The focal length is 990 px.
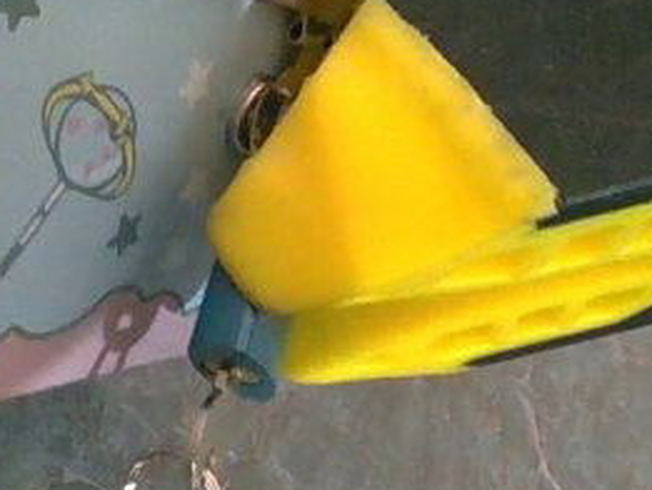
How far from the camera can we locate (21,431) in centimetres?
21.1

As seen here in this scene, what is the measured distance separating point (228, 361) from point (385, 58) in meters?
0.042

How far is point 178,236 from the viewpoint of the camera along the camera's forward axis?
135mm

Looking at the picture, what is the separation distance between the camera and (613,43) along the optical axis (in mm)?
119

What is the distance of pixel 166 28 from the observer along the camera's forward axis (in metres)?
0.114

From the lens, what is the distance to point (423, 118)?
115mm

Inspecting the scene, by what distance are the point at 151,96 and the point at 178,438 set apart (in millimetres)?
141

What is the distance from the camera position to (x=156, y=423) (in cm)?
24.0

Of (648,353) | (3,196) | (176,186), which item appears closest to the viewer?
(3,196)

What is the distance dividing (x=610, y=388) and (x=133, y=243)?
0.343 metres

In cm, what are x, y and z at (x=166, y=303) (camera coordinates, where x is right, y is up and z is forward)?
(-2.3, -0.8, 14.1)

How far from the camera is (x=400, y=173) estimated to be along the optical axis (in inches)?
4.53

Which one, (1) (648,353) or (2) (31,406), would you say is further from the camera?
(1) (648,353)

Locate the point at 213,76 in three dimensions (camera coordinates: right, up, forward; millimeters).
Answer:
(-15, 22, 125)

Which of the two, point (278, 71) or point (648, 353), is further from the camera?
point (648, 353)

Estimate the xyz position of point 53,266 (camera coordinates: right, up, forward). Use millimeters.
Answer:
(-33, -3, 117)

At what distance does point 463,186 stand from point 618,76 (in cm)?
2.3

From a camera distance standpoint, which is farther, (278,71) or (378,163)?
(278,71)

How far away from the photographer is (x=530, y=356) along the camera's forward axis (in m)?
0.398

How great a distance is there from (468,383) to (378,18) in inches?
9.78

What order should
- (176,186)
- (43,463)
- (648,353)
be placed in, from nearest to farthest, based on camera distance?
(176,186) < (43,463) < (648,353)

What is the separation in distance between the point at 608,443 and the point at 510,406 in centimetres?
6.0

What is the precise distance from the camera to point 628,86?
4.60 inches
